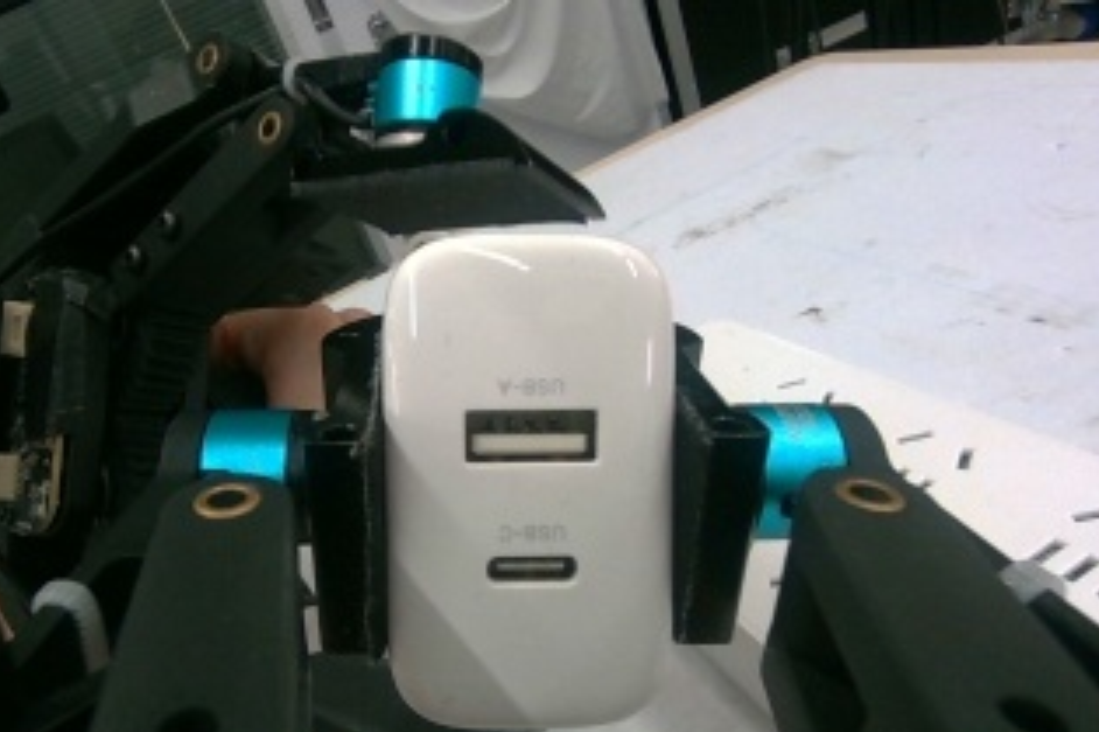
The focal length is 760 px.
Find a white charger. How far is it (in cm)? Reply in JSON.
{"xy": [530, 376], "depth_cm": 9.2}
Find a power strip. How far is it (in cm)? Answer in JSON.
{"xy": [1079, 516], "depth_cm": 15.5}
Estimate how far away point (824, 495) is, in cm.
7.5
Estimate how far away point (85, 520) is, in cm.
13.4
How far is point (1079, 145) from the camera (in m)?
0.335
